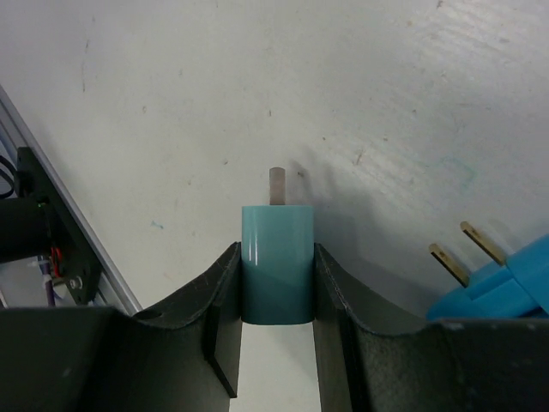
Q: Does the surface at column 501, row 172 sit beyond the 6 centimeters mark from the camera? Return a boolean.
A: True
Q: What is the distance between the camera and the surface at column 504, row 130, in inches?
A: 4.0 inches
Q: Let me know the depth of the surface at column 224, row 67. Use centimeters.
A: 17.3 centimeters
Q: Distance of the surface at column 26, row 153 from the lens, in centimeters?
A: 37.3 centimeters
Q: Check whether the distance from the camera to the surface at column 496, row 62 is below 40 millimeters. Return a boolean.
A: False
